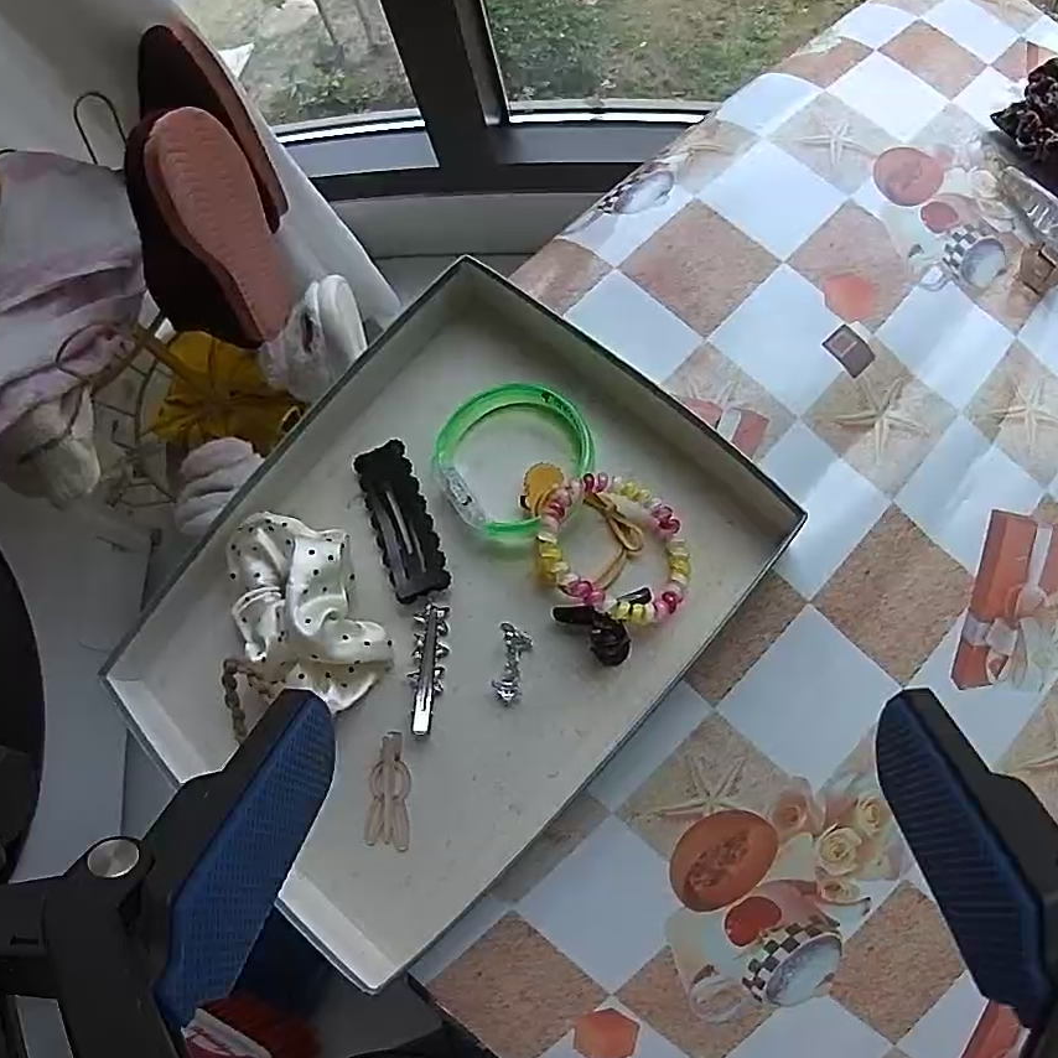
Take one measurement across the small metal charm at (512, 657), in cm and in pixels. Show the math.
True span ≈ 3.5 cm
Opposite edges: (506, 705), (517, 629)
Apparent span = √((517 - 506)² + (705 - 629)²) = 77 px
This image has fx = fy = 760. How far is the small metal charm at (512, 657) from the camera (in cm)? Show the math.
Distance = focal length × true span / apparent span = 760 × 3.5 / 77 = 34.5 cm
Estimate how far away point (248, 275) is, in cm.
54.4
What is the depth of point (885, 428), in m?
0.37
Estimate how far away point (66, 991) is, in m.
0.05
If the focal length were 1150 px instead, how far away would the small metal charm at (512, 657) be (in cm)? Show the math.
Distance = focal length × true span / apparent span = 1150 × 3.5 / 77 = 52.3 cm
